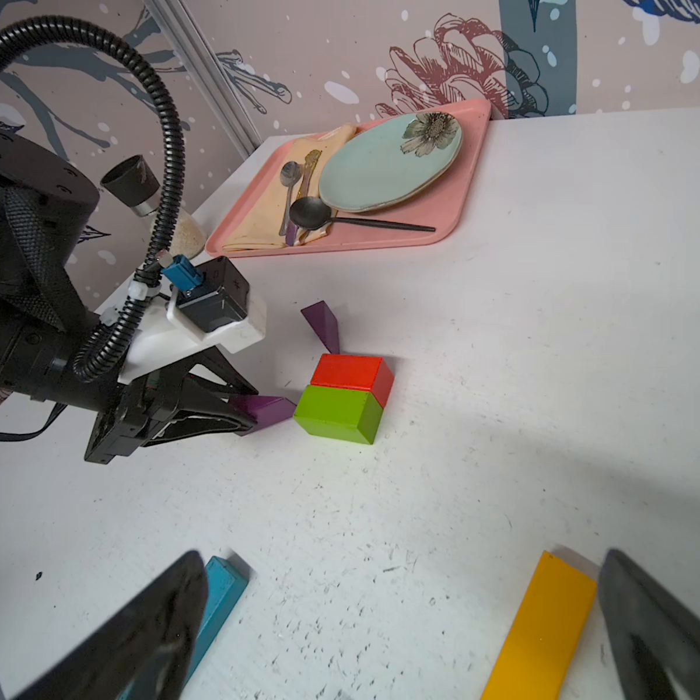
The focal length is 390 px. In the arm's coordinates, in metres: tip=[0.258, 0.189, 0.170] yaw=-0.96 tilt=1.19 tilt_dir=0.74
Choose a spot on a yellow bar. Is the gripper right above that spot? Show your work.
Yellow bar: pixel (542, 625)
Where the gripper would land: (493, 645)
Offset right in the picture ≈ 0.028 m
Offset up in the picture ≈ 0.006 m
Picture right, in the arm's axes = (cos(yaw), sin(yaw)) = (cos(-0.96), sin(-0.96)) = (0.574, -0.819)
Picture up, in the arm's axes = (-sin(yaw), cos(yaw)) = (0.819, 0.574)
Move = offset right * picture right + offset up * picture up = 0.028 * (0.574, -0.819) + 0.006 * (0.819, 0.574) = (0.021, -0.019) m
Goal = tip + move = (0.258, 0.189) + (0.021, -0.019) = (0.279, 0.170) m
Distance to move = sqrt(0.021^2 + (-0.019)^2) = 0.028 m
Lined up (within 0.02 m)? 0.028 >= 0.02, so no
